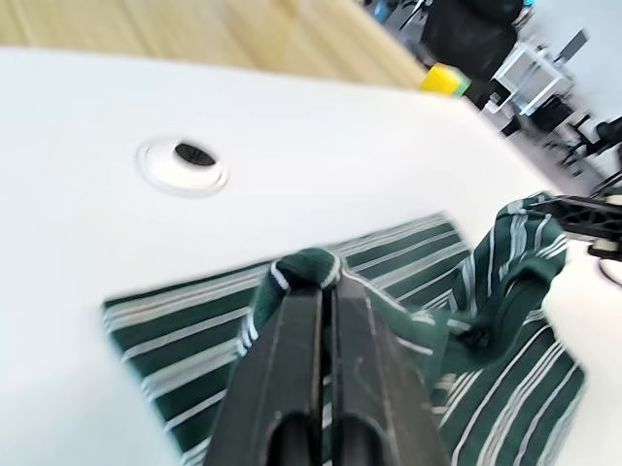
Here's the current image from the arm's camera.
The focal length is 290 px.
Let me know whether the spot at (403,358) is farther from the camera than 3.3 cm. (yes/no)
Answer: Yes
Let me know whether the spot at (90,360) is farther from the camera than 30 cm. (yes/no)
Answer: No
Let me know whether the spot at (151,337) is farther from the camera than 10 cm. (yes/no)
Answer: Yes
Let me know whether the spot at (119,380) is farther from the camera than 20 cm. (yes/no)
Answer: No
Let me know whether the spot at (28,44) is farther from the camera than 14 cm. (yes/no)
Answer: Yes
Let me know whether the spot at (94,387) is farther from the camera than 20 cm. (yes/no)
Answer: No
